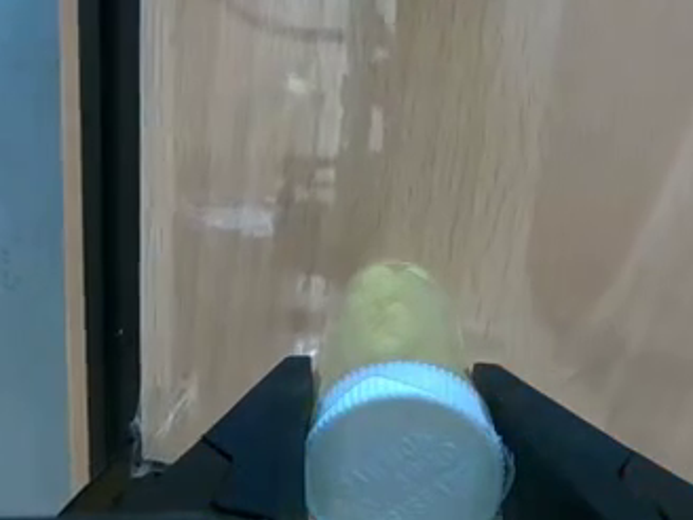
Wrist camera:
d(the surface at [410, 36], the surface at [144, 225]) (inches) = 3.1
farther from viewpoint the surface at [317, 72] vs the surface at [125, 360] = surface at [125, 360]
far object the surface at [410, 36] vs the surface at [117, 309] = surface at [117, 309]
